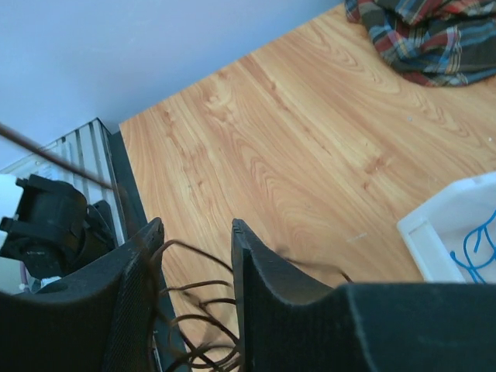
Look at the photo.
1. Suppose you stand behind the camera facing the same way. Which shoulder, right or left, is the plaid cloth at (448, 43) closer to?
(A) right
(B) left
(A) right
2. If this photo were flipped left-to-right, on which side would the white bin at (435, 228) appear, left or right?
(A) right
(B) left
(B) left
